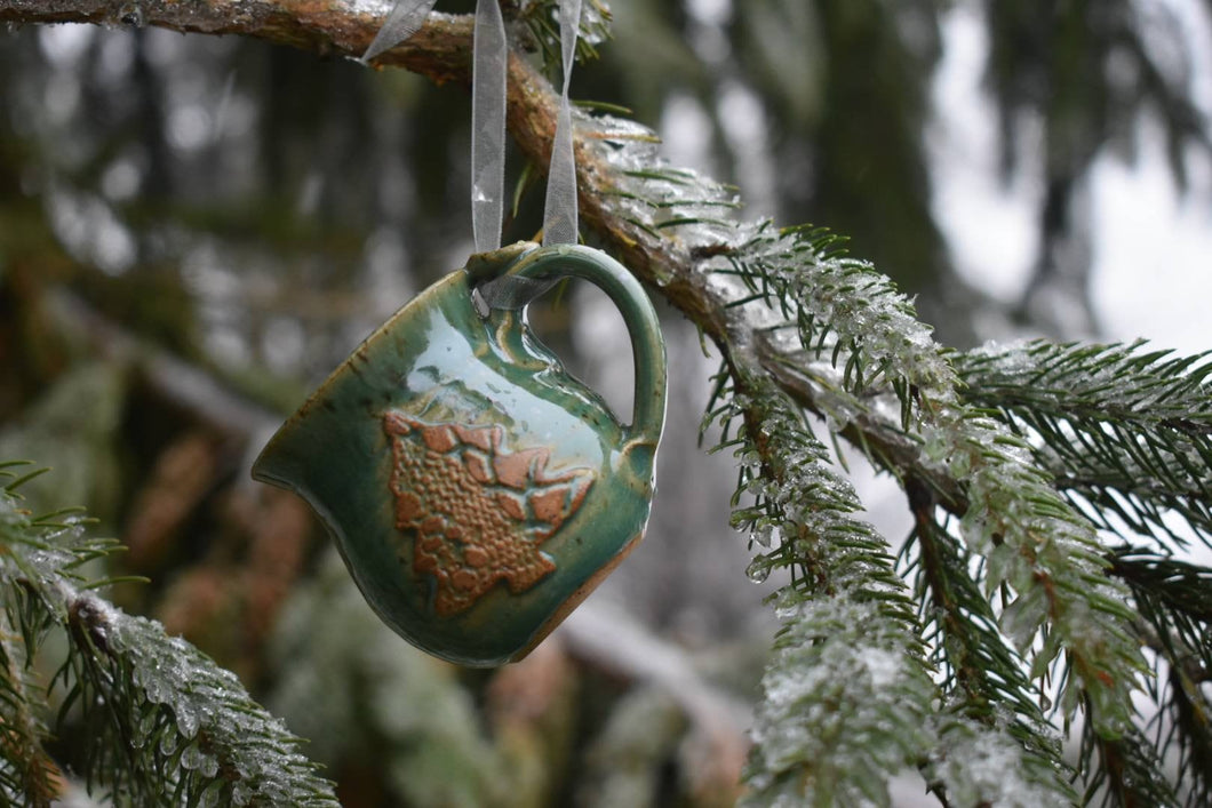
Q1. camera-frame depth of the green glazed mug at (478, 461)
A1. 21.7 cm

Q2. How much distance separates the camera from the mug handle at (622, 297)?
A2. 22.0 cm

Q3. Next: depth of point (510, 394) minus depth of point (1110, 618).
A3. 3.8 cm

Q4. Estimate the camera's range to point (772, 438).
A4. 22.0 cm

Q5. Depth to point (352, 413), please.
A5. 22.0 cm

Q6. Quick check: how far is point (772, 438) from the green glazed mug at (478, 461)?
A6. 4.9 cm

